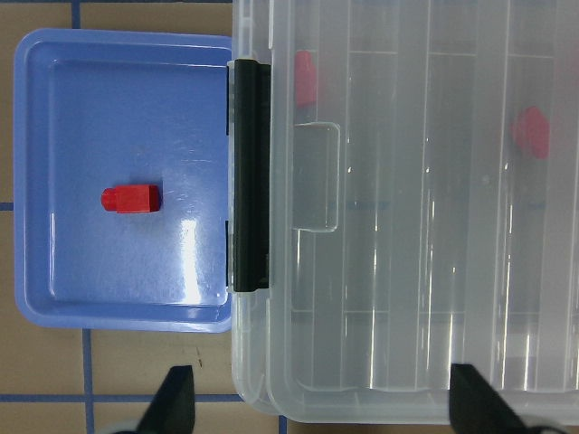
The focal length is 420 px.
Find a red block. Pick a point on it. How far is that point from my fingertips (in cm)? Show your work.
Where the fingertips would meet: pixel (324, 368), depth ≈ 16.0 cm
Red block: pixel (125, 199), depth ≈ 46.2 cm
Ahead = object depth − fingertip depth = 46.2 − 16.0 = 30.2 cm
Right of the fingertips ≈ -19.7 cm
Down from the fingertips ≈ -7.7 cm
Total distance = √(ahead² + right² + down²) = √(30.2² + (-19.7)² + (-7.7)²) = 36.9 cm
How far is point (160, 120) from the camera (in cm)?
49.0
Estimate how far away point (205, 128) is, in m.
0.492
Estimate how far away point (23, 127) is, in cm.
47.1
